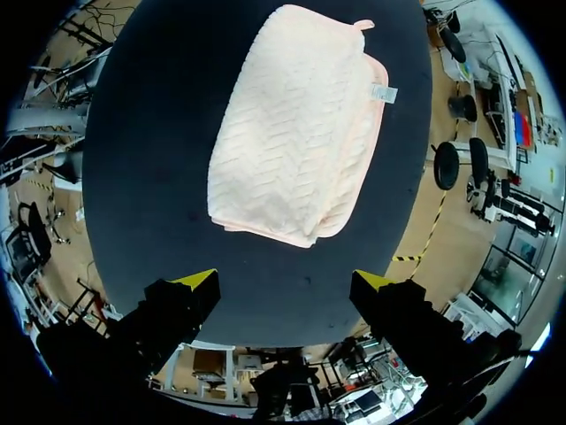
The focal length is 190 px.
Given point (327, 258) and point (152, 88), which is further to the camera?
point (327, 258)

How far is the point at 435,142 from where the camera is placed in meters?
1.080

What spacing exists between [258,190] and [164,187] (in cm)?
15.4

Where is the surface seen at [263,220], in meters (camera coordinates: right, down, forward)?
(-0.029, 0.013, 0.220)

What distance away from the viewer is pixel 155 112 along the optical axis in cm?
20.3

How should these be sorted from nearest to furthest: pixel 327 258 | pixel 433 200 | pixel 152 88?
pixel 152 88 < pixel 327 258 < pixel 433 200

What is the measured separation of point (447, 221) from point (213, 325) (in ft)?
6.744

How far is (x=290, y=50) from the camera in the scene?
0.187m

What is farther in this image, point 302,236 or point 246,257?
point 246,257

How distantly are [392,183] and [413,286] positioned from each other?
0.290 metres

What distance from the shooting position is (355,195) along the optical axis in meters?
0.288

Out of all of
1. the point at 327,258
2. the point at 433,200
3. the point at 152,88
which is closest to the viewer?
the point at 152,88

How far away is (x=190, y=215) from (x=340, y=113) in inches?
10.64

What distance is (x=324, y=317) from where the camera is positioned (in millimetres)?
383

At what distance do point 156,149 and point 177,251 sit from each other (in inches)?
6.73

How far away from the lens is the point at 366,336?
5.242 feet

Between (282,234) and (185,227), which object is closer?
(282,234)

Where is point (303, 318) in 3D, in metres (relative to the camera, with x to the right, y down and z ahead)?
(0.037, 0.245, 0.371)

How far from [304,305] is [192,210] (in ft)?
0.950

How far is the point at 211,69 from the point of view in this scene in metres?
0.201

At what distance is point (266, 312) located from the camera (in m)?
0.345

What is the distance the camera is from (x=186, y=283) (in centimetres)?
7.8

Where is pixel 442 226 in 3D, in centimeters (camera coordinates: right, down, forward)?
(153.4, 15.9, 136.3)
